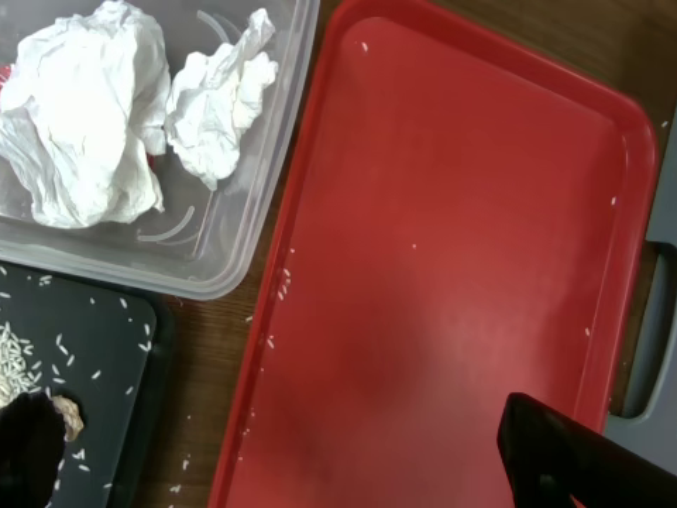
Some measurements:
Query: Which way to the red serving tray at pixel 467,206 from the tool tip, left or right? Tell me briefly.
Result: Easy: right.
Query: How much further along its pointing direction must the tool tip go to reach the level of the red serving tray at pixel 467,206? Use cm. Round it. Tell me briefly.
Result: Roughly 25 centimetres.
